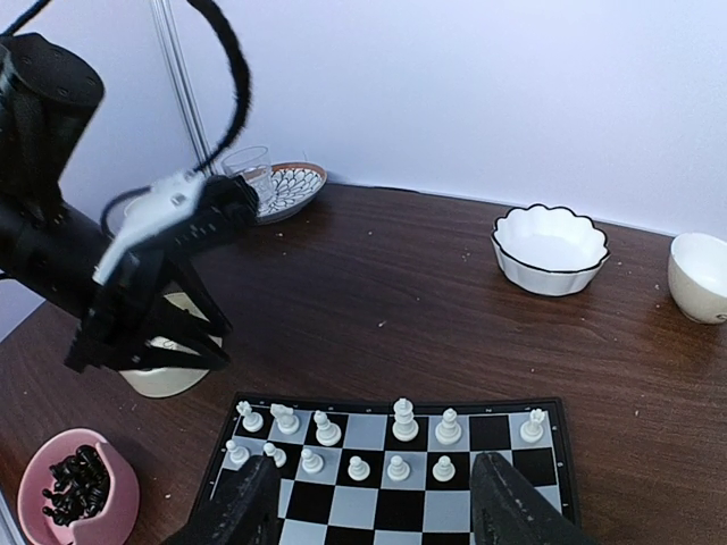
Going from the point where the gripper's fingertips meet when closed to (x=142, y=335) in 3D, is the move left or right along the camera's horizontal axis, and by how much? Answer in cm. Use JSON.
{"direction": "left", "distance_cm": 12.9}

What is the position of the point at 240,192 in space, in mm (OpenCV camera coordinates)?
(-61, -37, 174)

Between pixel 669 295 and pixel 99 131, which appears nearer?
pixel 669 295

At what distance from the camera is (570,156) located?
19.34 inches

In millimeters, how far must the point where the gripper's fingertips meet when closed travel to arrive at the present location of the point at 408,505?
176

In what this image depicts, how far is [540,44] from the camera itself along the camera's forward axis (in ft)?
1.389

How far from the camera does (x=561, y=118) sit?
0.468 m

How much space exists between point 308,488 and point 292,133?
24.86 inches

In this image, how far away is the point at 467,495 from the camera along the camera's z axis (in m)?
0.228

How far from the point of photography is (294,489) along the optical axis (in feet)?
0.811

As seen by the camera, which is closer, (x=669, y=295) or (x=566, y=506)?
(x=566, y=506)

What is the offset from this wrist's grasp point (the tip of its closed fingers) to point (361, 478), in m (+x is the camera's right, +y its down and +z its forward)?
(-0.007, 0.095, 0.156)

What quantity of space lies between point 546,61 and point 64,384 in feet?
2.501

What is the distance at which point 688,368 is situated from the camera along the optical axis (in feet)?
0.917

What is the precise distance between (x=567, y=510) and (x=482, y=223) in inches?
15.67

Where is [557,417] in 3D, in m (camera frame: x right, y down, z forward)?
(0.148, 0.116, 0.264)

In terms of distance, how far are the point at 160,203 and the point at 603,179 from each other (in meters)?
0.555

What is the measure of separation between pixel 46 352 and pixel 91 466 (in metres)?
0.279

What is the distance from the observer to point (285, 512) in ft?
0.765

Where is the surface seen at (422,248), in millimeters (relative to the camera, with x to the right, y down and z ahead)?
(68, -28, 497)

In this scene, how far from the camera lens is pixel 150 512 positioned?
0.245m

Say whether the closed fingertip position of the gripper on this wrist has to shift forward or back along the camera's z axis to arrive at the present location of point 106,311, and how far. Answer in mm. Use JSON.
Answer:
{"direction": "forward", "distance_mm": 72}

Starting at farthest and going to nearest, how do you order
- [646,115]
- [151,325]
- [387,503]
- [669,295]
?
1. [646,115]
2. [669,295]
3. [387,503]
4. [151,325]

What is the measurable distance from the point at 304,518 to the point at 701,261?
1.578 ft

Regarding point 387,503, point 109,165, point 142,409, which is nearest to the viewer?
point 387,503

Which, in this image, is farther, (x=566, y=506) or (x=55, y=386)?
(x=55, y=386)

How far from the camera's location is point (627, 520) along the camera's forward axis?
194 millimetres
